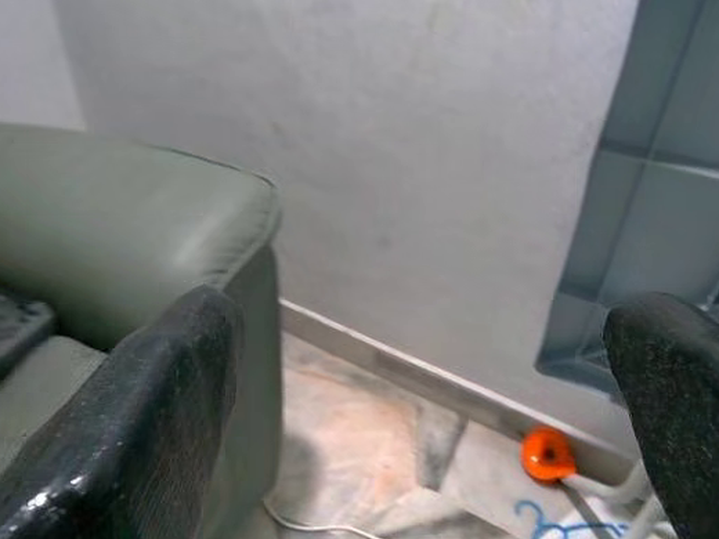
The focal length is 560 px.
Ignore everything else; how wide is the orange ball?
Options: 0.023 metres | 0.045 metres | 0.086 metres | 0.166 metres
Answer: 0.086 metres
For this image, determine the depth of the orange ball.
Options: 0.984 metres | 0.506 metres | 1.915 metres
Answer: 0.984 metres
